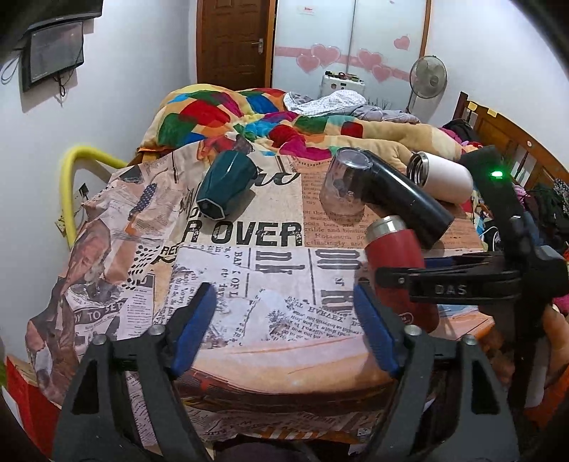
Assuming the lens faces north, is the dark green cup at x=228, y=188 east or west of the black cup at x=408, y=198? West
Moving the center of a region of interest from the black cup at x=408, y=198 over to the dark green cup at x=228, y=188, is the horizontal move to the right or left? Left
